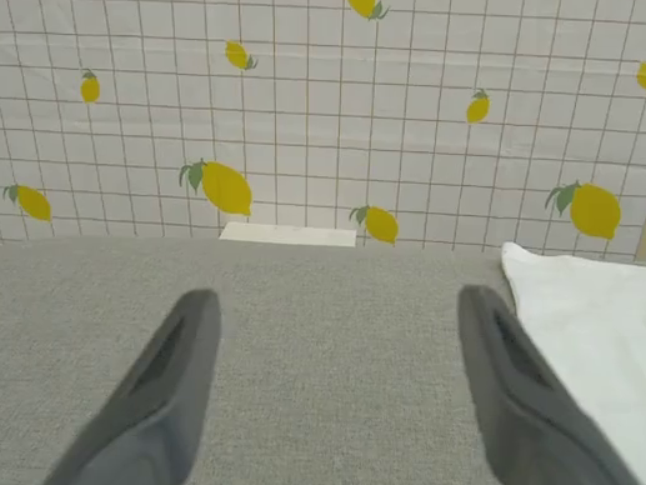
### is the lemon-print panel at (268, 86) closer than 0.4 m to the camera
no

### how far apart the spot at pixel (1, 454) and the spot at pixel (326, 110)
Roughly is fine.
0.74 m

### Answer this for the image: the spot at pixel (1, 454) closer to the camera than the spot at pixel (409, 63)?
yes

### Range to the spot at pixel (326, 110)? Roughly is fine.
0.95 m

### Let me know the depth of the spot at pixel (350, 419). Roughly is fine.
0.32 m

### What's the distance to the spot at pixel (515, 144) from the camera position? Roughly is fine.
0.95 m

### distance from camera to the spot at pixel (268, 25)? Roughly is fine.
0.90 m

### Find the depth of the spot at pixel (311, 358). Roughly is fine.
0.36 m

